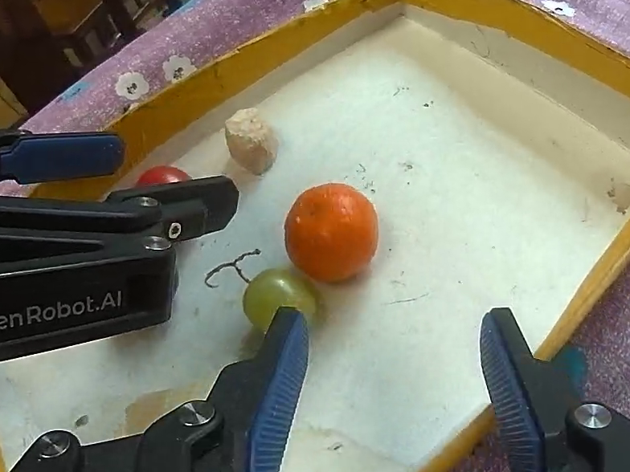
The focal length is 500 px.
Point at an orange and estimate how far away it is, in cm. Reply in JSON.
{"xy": [332, 225], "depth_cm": 17.2}
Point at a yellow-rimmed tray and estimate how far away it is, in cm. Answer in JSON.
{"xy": [519, 156], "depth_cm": 21.4}
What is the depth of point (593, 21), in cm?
26.7
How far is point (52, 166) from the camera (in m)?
0.16
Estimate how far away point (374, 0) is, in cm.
26.1
